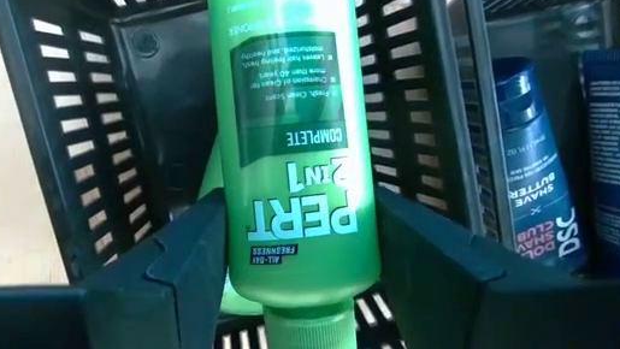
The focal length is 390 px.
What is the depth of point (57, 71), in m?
0.11
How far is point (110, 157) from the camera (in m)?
0.12
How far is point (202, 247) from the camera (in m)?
0.07
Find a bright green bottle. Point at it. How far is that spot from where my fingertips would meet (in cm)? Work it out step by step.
Where the fingertips would meet: pixel (305, 200), depth: about 10.9 cm
Bright green bottle: pixel (291, 98), depth: about 8.9 cm
Forward = object depth - fingertip depth = 8.9 - 10.9 = -2.0 cm
Right of the fingertips: about -0.5 cm
Down from the fingertips: about -2.7 cm
Total distance = sqrt(forward^2 + right^2 + down^2) = sqrt((-2.0)^2 + (-0.5)^2 + (-2.7)^2) = 3.4 cm
